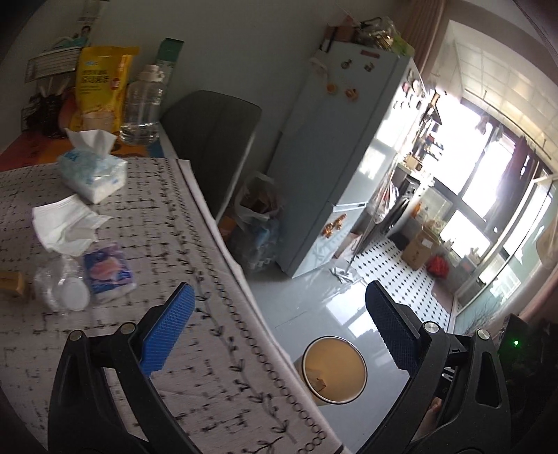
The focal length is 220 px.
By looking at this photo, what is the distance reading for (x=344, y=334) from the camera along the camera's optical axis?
112.7 centimetres

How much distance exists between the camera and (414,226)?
249.9 centimetres

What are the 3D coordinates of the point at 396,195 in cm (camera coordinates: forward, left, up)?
(150.7, -93.5, 22.6)

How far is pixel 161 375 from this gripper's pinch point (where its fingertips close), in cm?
15.5

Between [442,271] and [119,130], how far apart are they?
3.236m

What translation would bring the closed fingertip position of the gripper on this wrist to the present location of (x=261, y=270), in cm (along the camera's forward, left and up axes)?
(117.6, 10.8, -25.4)

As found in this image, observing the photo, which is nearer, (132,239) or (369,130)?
(132,239)

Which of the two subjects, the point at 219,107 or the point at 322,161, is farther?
the point at 322,161

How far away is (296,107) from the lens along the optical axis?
109.1 cm

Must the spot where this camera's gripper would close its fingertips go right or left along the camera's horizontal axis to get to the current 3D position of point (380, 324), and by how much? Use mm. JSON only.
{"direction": "right", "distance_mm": 50}

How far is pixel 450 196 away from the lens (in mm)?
2194

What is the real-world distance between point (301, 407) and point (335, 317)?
1170 millimetres

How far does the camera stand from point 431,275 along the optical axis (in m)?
2.253

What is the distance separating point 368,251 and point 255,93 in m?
1.771

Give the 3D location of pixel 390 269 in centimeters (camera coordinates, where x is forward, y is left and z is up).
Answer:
(194.0, -114.3, -46.5)

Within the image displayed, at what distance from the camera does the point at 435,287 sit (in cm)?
205.9

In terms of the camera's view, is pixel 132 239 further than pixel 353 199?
No

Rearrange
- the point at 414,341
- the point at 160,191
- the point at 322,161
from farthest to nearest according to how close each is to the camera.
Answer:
the point at 322,161 → the point at 160,191 → the point at 414,341

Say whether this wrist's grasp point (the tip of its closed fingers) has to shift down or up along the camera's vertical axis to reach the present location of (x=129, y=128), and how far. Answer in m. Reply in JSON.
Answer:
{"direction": "up", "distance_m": 0.299}

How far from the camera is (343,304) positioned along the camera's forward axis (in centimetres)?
133.5

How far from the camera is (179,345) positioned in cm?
17.7

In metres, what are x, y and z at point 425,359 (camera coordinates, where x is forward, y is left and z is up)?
(0.048, -0.049, -0.045)

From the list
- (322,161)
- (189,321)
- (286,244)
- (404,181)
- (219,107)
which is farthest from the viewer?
(404,181)

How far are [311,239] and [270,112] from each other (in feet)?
2.429

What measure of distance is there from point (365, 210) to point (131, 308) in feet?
5.177

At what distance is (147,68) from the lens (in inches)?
14.57

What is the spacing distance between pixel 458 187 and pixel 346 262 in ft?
6.676
